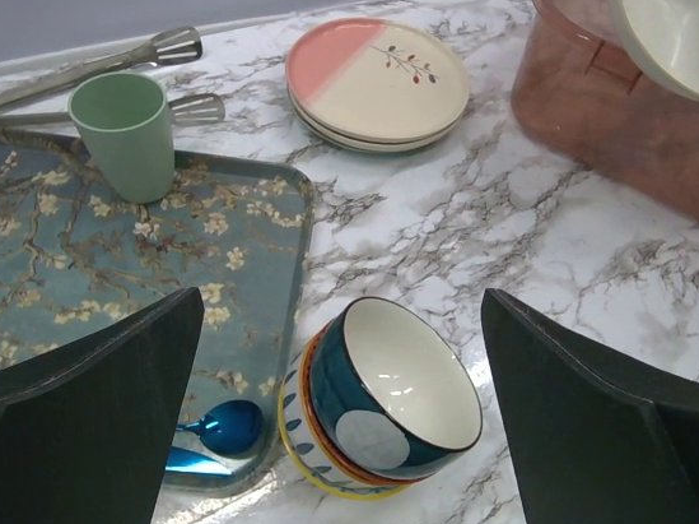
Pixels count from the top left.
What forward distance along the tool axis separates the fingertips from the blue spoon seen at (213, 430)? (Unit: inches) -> Roughly 1.7 in ahead of the tips.
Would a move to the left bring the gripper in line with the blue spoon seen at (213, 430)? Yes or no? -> yes
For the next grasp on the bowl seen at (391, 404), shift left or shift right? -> I'm going with right.
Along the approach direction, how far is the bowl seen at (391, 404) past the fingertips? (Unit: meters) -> I'd say 0.022 m.
